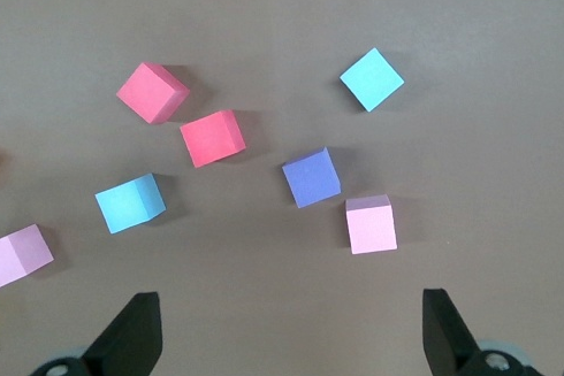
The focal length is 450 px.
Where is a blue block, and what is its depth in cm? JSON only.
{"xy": [371, 79], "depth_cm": 56.9}
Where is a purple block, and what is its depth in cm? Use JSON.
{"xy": [17, 254], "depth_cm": 61.6}
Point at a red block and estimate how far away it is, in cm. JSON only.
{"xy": [212, 137], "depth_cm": 59.2}
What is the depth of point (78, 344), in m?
0.699
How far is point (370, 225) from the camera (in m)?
0.592
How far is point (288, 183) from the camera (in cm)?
65.5
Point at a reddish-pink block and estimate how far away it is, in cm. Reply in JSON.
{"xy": [153, 93], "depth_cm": 59.1}
